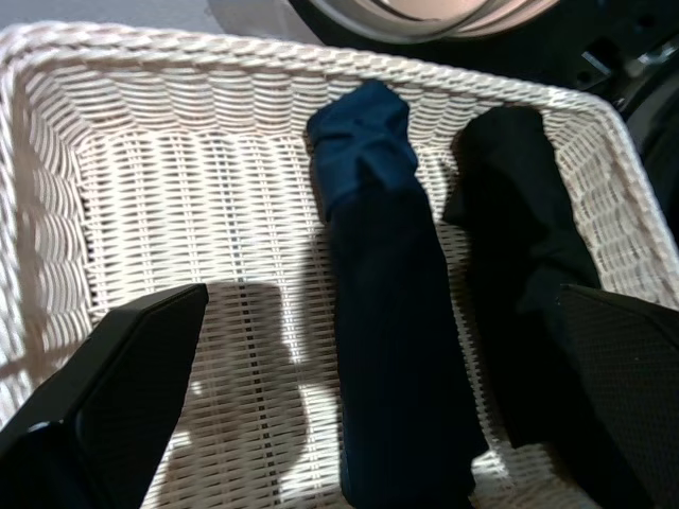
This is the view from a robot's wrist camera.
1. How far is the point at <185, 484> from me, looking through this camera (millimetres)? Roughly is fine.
229 millimetres.
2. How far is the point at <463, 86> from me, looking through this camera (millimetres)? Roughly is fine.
300 millimetres.
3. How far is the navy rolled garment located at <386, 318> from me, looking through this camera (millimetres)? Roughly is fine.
247 millimetres.
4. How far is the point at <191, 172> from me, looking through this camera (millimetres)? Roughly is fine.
267 millimetres.
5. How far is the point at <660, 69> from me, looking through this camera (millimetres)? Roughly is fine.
332 millimetres.
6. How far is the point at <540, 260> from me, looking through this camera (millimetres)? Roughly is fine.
286 millimetres.
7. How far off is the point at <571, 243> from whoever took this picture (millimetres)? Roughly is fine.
293 millimetres.
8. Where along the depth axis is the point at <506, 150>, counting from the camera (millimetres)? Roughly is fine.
307 millimetres.
